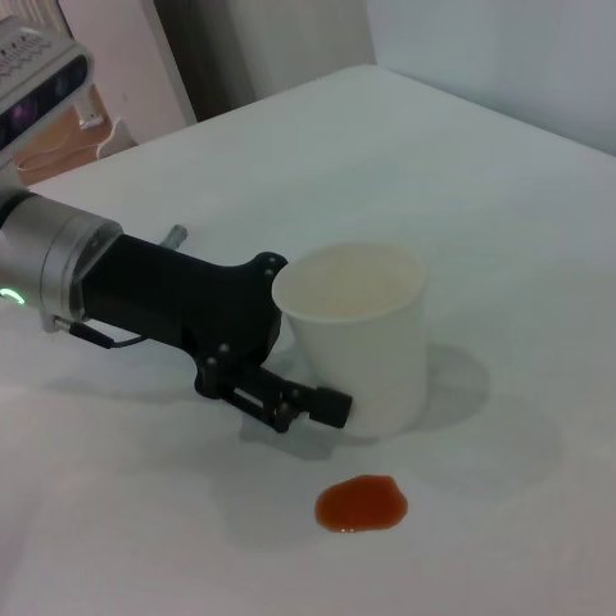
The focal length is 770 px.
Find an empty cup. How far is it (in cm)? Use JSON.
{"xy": [353, 329], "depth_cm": 34.8}
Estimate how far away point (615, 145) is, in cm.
60.6
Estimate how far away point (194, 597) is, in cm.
34.1
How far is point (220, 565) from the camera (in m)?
0.352
